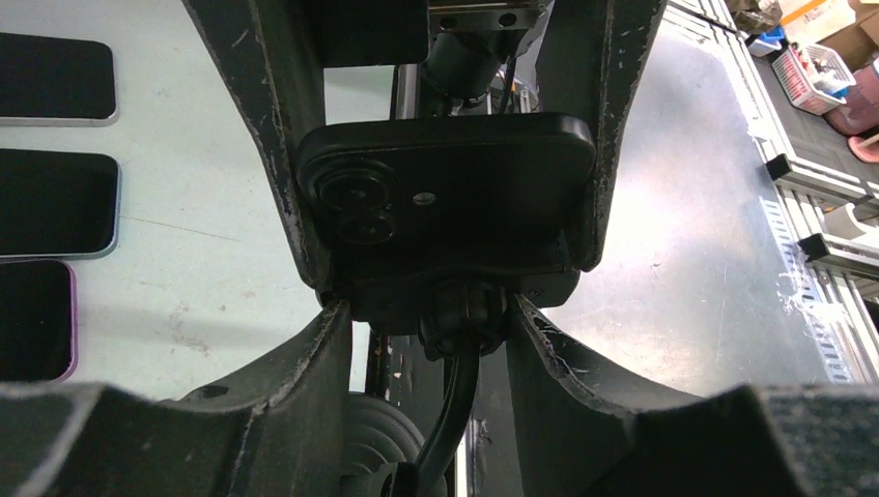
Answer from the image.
Please say whether the phone @ (59, 185) lies to the right of the robot's hand. Write 1 for yes and 0 for no.
Answer:
0
Forward distance along the gripper's pointing direction, fingertips to the phone @ (59, 185) (m)? Leave out the unit.
Answer:
0.12
